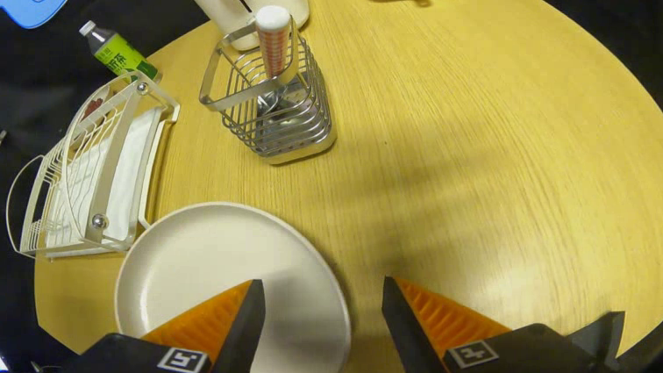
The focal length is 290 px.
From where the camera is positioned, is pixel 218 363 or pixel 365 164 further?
pixel 365 164

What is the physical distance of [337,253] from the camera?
203 mm

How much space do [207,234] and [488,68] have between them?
31.4 centimetres

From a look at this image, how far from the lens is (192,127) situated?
327 millimetres

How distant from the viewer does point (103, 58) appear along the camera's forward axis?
33.1 cm

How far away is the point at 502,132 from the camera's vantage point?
197 millimetres

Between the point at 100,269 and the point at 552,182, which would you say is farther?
the point at 100,269

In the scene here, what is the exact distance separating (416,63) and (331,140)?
0.132 meters

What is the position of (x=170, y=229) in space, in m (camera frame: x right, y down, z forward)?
(-0.143, 0.046, 0.227)

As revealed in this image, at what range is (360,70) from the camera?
0.275 meters

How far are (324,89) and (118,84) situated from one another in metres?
0.627

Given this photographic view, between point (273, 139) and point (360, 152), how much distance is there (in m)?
0.071

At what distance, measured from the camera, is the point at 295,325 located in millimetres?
179

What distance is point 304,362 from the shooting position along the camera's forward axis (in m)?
0.164

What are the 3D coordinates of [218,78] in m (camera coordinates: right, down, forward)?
(-0.160, -0.174, 0.359)

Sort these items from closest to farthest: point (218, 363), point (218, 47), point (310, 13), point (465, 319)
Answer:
point (218, 363) < point (465, 319) < point (218, 47) < point (310, 13)

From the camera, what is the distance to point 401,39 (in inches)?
10.91

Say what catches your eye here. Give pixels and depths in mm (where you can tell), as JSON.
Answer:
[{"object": "green-labelled bottle", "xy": [119, 53], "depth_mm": 346}, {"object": "spoon", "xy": [274, 39]}, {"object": "plate", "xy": [210, 265], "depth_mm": 221}, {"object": "round wooden table", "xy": [501, 133], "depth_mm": 197}, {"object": "white dish rack", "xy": [93, 173], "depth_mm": 367}, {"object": "wire basket", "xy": [273, 102]}]
